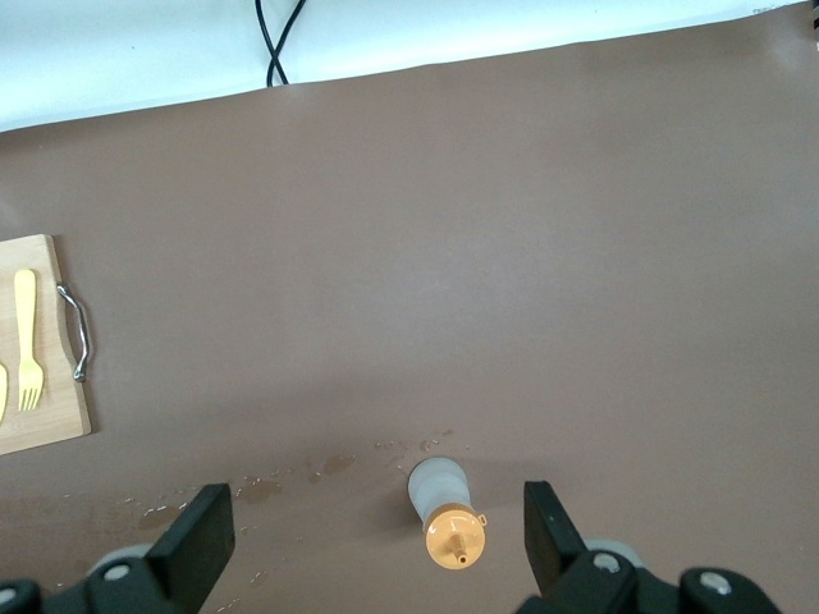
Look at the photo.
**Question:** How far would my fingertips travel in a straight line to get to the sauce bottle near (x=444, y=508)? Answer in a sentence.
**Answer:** The straight-line distance between the gripper tips and the sauce bottle near (x=444, y=508) is 0.316 m.

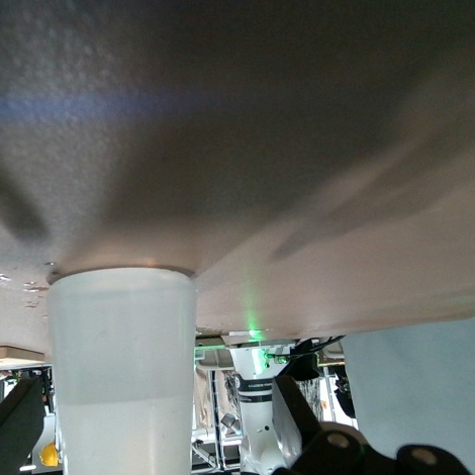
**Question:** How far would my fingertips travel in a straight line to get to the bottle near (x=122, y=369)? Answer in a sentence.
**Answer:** The straight-line distance between the gripper tips and the bottle near (x=122, y=369) is 0.016 m.

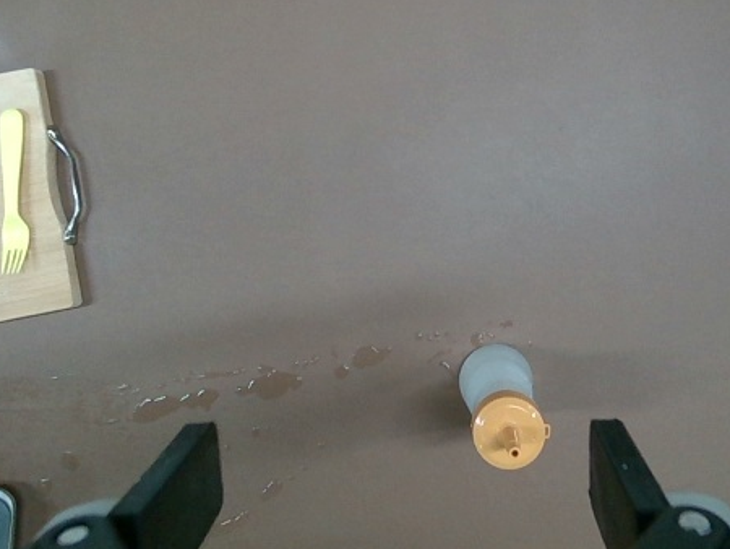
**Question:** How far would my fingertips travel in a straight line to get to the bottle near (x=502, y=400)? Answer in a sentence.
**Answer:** The straight-line distance between the gripper tips and the bottle near (x=502, y=400) is 0.320 m.

